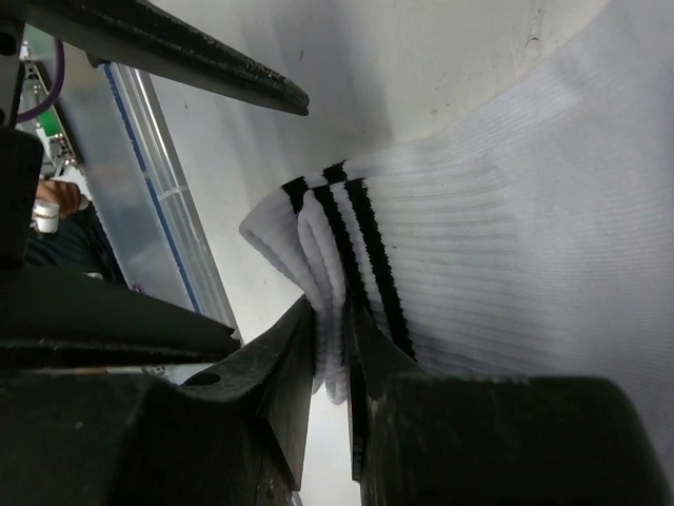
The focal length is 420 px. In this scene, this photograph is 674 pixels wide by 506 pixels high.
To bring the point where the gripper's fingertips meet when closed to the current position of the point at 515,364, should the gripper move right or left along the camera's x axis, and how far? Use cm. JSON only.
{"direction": "right", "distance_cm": 4.8}

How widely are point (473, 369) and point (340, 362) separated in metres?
0.046

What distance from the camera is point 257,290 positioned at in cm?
23.8

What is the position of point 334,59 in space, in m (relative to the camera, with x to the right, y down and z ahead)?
(-0.003, -0.055, 0.119)

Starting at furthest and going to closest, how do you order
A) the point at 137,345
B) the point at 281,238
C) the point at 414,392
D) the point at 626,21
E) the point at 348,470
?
the point at 348,470, the point at 281,238, the point at 137,345, the point at 626,21, the point at 414,392

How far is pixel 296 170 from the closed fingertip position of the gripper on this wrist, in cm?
5.2

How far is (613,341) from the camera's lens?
83 mm

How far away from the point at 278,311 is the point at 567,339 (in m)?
0.159

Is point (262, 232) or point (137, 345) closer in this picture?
point (137, 345)

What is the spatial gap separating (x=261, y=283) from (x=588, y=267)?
0.176m

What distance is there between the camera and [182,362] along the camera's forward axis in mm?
97

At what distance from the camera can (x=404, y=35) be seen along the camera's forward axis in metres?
0.097

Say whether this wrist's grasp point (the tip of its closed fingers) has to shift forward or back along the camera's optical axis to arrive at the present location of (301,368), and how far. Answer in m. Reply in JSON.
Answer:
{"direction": "back", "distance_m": 0.044}

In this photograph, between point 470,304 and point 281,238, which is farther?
point 281,238

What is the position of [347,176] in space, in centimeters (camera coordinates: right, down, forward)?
(0.0, -2.3, 12.7)

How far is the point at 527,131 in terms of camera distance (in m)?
0.081

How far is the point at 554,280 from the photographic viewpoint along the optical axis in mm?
88

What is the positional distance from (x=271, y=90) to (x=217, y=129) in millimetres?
123

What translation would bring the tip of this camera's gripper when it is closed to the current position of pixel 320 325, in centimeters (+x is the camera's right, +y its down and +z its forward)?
(-0.3, 0.6, -1.3)

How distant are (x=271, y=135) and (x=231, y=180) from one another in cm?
5.6

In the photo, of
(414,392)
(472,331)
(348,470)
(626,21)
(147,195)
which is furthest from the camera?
(147,195)

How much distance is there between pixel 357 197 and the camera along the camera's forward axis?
0.125 meters

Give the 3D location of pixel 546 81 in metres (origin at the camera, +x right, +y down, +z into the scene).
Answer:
(0.037, -0.031, 0.076)

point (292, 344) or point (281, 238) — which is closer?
point (292, 344)

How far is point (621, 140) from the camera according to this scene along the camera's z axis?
0.227 feet

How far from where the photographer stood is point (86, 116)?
46.7 cm

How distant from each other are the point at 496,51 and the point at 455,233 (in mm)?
41
